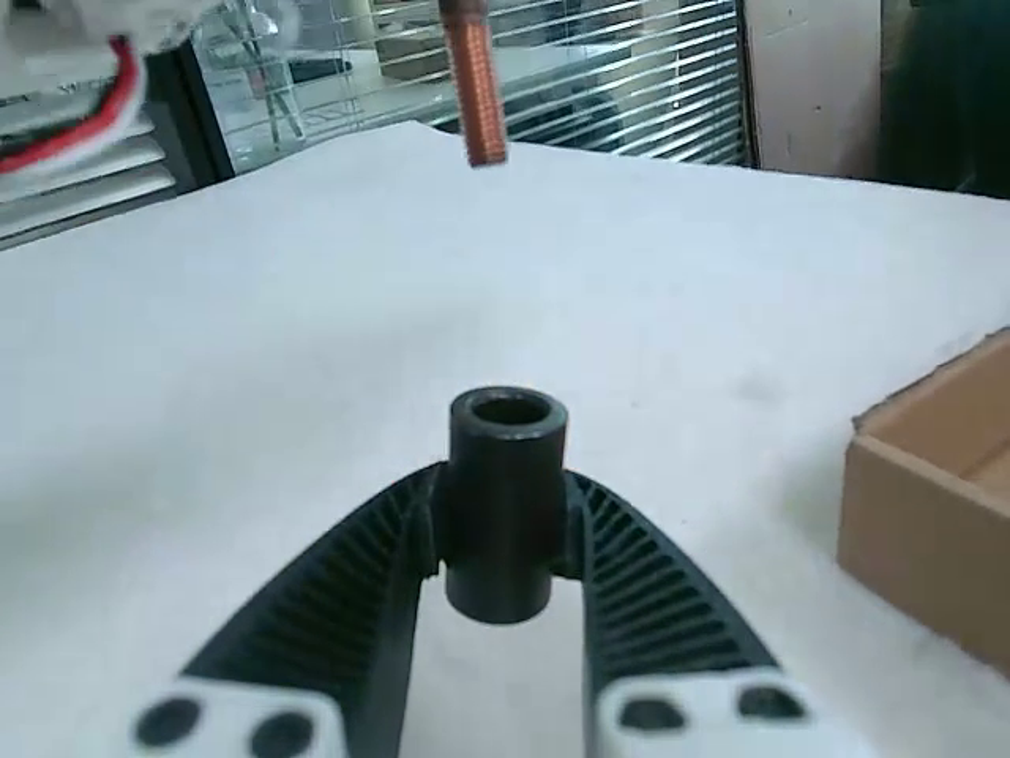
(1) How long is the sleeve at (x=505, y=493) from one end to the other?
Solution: Approximately 3.9 cm.
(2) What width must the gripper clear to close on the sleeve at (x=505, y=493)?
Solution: Somewhere near 1.9 cm.
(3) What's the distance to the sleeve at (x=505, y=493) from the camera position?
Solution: The camera is 10.9 cm from the sleeve at (x=505, y=493).
